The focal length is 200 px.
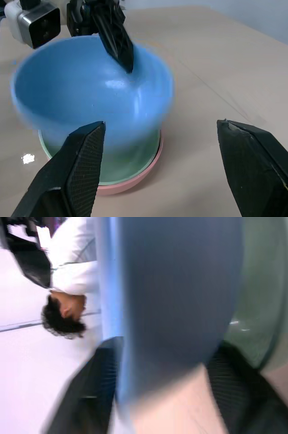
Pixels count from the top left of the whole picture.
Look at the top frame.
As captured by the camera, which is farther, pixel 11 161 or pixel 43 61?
pixel 11 161

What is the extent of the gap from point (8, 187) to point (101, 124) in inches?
8.73

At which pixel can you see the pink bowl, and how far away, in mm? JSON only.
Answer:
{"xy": [130, 184], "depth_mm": 201}

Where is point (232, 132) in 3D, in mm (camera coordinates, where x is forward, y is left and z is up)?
(86, -38, -10)

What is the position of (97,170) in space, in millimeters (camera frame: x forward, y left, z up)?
(88, 21, -27)

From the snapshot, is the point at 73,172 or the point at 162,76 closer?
the point at 73,172

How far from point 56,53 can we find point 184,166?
0.211m

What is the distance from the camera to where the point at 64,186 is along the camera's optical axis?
58 mm

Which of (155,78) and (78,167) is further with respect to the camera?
(155,78)

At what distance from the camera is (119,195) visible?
0.241 meters

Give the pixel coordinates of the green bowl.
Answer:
(130, 161)

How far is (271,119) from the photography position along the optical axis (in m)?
0.361

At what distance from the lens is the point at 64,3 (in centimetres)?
21.9

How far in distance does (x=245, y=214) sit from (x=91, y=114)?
0.606 feet

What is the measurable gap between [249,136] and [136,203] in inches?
7.72

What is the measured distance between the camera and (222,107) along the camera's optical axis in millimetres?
372

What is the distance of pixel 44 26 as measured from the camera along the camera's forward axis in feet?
0.681

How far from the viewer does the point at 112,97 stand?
0.787ft

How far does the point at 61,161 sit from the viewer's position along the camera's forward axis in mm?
65
